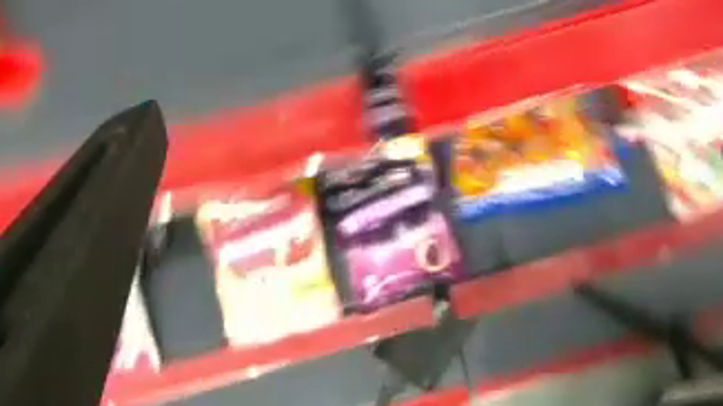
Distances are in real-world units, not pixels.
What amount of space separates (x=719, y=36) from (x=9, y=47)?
0.340 m

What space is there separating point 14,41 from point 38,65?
2.2 centimetres

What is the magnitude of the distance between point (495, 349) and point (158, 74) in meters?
0.833

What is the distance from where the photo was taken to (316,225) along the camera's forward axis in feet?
2.363

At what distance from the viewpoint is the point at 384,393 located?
106.2 centimetres

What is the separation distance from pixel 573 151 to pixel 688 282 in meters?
0.484

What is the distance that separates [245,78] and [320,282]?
409 mm

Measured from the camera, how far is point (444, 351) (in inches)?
41.84

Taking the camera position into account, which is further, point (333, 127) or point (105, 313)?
point (333, 127)

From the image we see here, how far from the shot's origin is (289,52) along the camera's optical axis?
1.094ft

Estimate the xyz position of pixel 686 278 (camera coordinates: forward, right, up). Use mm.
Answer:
(1053, 479, -111)

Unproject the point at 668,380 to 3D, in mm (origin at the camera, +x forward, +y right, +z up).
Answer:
(1056, 450, -260)

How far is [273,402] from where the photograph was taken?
1.077 meters

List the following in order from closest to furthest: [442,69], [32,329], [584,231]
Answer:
[32,329], [442,69], [584,231]

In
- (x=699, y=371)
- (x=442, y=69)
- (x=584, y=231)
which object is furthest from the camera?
(x=699, y=371)

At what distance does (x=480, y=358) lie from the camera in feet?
3.521

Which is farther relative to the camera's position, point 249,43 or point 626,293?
point 626,293

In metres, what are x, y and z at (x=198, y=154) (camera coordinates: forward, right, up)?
(0.342, -0.075, 0.023)

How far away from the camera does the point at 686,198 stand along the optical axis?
688 millimetres

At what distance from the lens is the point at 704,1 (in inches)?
12.40

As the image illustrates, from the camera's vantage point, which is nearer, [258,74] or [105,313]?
[105,313]

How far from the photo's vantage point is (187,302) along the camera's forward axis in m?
0.758

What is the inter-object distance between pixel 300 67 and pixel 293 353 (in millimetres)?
459
